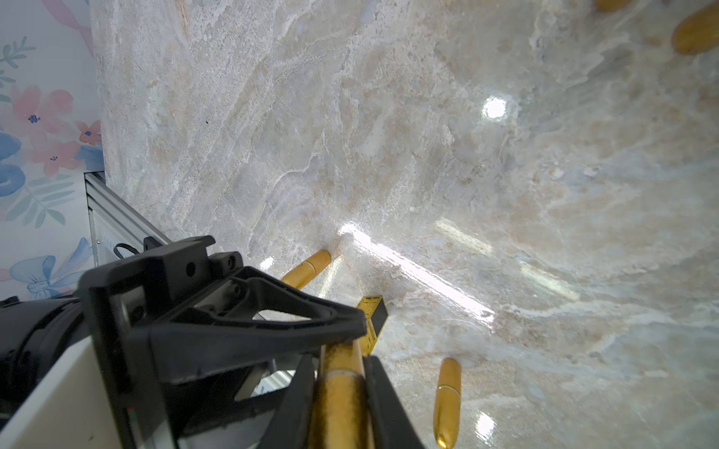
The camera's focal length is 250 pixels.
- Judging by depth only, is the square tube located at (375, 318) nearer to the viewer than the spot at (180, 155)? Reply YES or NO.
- YES
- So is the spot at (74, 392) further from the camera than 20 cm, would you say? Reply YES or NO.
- NO
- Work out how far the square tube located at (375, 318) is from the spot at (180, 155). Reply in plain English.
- The distance of the square tube located at (375, 318) from the spot at (180, 155) is about 32.6 cm.
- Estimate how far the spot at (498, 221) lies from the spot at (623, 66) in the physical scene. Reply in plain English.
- The vector from the spot at (623, 66) to the spot at (498, 221) has a length of 10.5 cm.
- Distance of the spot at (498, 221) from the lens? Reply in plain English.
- Along the camera's viewing axis, the spot at (498, 221) is 19.2 cm out.
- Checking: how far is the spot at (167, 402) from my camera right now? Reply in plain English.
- The range from the camera to the spot at (167, 402) is 9.4 cm.
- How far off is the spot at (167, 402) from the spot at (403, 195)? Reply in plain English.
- From the spot at (403, 195) to the spot at (167, 402) it is 19.3 cm.
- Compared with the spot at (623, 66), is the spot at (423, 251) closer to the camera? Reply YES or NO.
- NO
